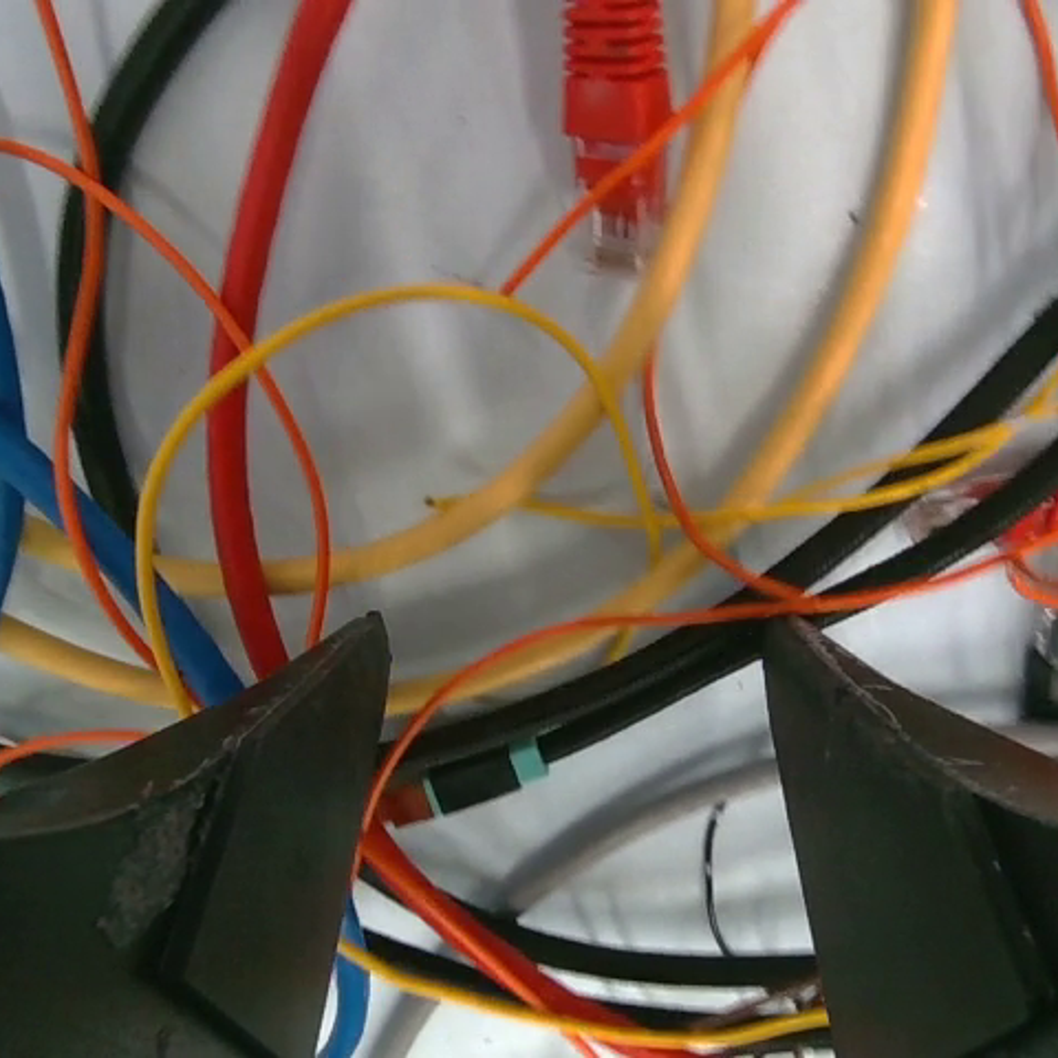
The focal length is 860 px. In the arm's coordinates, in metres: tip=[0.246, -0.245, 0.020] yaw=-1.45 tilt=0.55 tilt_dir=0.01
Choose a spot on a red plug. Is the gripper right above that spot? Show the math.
Red plug: pixel (616, 76)
Where the gripper would land: (570, 626)
Error right in the image: about 0.006 m
Error up in the image: about 0.086 m
Image right, in the arm's axes = (cos(yaw), sin(yaw)) = (cos(-1.45), sin(-1.45)) = (0.121, -0.993)
Image up, in the arm's axes = (-sin(yaw), cos(yaw)) = (0.993, 0.121)
Move = error right * image right + error up * image up = 0.006 * (0.121, -0.993) + 0.086 * (0.993, 0.121) = (0.086, 0.004) m
Goal = tip + move = (0.246, -0.245) + (0.086, 0.004) = (0.332, -0.241) m
Distance to move = sqrt(0.086^2 + 0.004^2) = 0.086 m
Lined up (within 0.02 m)? 0.086 >= 0.02, so no
